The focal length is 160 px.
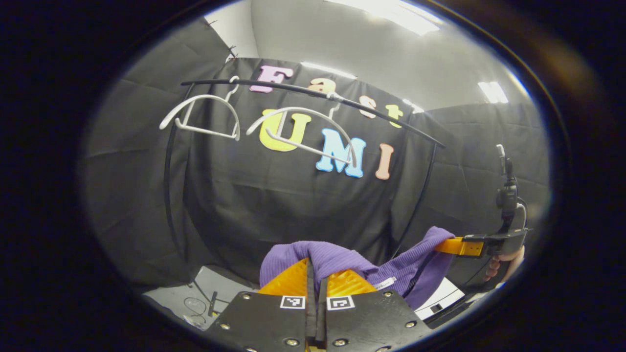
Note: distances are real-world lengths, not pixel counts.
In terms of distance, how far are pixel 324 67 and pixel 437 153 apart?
4.153 feet

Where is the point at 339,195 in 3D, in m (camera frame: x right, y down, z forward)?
(0.163, 0.117, 0.964)

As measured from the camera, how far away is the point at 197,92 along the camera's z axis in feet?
2.229

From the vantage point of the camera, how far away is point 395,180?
3.539 feet

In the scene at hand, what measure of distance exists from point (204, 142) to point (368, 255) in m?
1.578

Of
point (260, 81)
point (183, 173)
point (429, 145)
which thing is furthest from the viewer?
point (429, 145)

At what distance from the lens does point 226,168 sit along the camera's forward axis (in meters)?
0.860

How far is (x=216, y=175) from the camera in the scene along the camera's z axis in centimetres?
85.2

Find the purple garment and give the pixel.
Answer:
(342, 261)

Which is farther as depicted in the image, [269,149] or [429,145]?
[429,145]

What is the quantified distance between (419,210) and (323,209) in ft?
2.851

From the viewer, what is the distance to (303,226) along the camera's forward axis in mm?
936

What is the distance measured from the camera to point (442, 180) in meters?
0.939

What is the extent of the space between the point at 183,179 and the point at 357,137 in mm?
1232

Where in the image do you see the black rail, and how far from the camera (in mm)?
[313,94], 342 mm

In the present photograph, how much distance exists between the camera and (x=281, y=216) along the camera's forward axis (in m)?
0.916

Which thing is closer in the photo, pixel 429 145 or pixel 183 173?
pixel 183 173

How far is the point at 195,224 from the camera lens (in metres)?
0.860

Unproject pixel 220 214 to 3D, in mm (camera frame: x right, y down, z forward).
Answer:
(-607, 269, 876)
